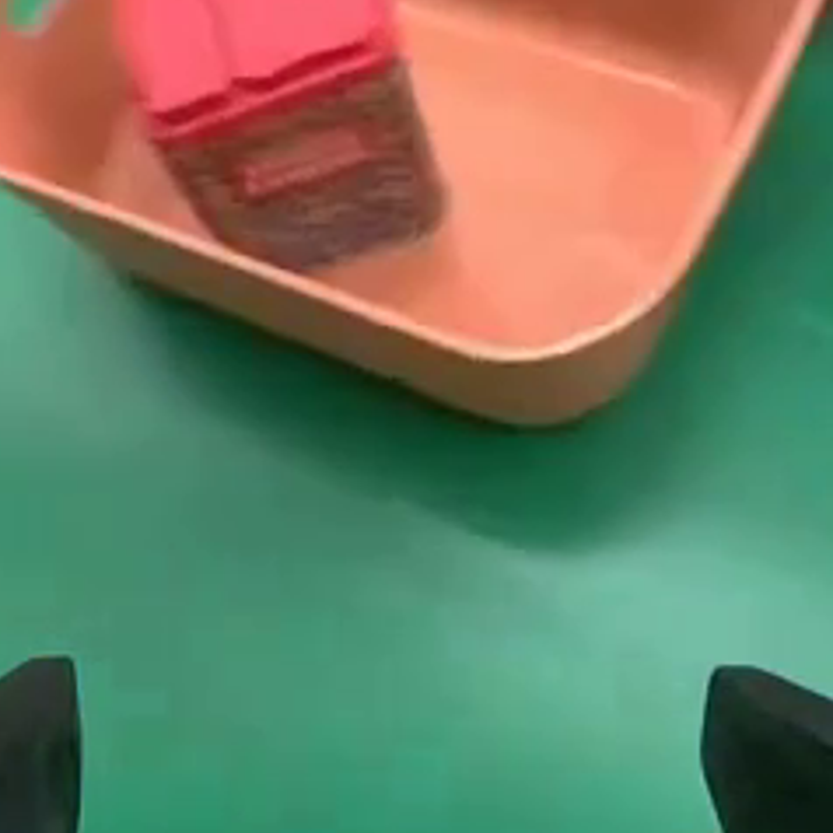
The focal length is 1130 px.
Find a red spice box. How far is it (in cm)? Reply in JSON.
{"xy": [253, 29], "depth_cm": 27.2}
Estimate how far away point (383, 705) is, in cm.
30.2
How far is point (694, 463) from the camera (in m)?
0.298
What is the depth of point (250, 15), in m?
0.273
